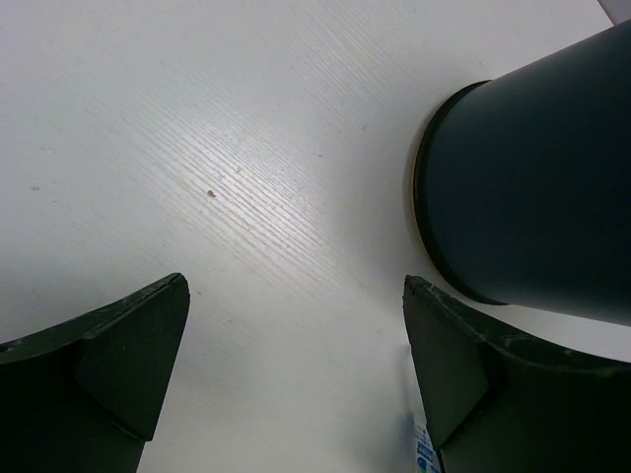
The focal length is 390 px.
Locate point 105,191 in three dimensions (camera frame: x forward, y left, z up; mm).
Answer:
(281, 148, 36)

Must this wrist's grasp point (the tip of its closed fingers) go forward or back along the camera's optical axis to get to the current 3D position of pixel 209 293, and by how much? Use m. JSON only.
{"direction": "forward", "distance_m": 0.159}

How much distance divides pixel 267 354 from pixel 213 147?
0.176m

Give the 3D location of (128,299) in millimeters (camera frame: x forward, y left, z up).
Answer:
(114, 53, -17)

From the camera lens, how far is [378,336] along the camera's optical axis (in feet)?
1.200

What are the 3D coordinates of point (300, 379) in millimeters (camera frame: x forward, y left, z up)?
(338, 7, -122)

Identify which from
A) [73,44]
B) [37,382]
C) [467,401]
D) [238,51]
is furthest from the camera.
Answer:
[238,51]

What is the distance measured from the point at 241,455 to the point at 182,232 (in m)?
0.191

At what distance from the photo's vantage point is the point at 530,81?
27.6 centimetres

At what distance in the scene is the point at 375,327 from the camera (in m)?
0.364

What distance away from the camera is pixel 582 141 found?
0.727ft

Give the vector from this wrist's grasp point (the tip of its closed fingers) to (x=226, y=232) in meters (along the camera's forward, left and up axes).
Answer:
(0.163, 0.061, 0.023)

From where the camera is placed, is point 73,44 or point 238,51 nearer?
point 73,44

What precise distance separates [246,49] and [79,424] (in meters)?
0.307

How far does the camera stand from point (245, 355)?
320 millimetres

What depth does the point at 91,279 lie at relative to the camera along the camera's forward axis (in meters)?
0.278

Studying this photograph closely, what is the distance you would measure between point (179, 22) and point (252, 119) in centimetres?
9.1

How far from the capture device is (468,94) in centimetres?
35.9

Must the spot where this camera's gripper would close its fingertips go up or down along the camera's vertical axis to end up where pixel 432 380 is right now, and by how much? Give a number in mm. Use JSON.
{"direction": "down", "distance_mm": 25}

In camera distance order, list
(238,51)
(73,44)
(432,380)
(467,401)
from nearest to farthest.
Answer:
(467,401)
(432,380)
(73,44)
(238,51)

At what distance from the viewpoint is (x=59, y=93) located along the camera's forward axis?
0.884 feet

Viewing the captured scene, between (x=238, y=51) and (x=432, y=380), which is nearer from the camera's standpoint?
(x=432, y=380)

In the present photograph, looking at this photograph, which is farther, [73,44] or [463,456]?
[73,44]

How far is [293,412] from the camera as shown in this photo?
1.103ft

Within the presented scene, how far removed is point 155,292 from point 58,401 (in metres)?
0.049

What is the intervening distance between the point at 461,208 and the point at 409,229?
7.1cm

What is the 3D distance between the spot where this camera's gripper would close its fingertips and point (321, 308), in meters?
0.200
